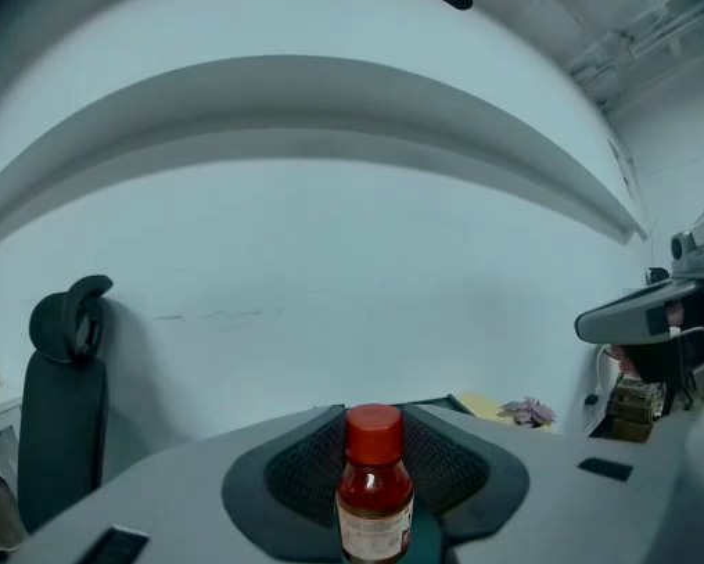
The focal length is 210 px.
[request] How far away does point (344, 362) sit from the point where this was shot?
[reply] Its depth is about 0.414 metres.
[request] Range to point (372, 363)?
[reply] I'd estimate 0.424 metres.
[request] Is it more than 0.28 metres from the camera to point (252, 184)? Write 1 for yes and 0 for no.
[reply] 1
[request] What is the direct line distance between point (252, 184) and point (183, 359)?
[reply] The distance is about 0.394 metres.
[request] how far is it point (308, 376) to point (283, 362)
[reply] I get 0.058 metres.
